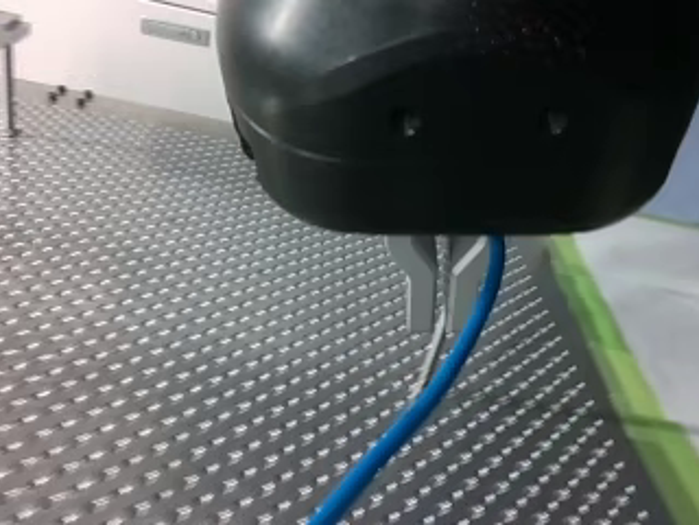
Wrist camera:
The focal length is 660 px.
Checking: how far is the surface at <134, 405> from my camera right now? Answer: 0.390 m
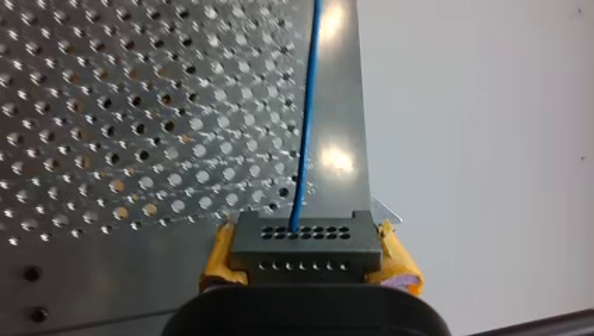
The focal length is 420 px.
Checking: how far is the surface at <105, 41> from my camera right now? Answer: 0.295 m
